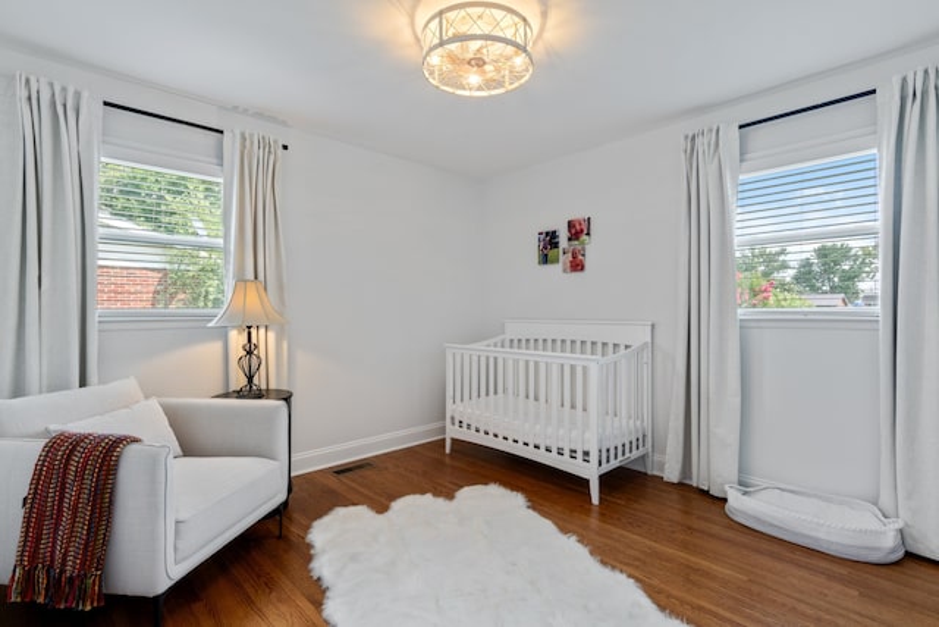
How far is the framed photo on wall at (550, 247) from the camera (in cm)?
373.7
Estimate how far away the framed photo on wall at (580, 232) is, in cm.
352.1
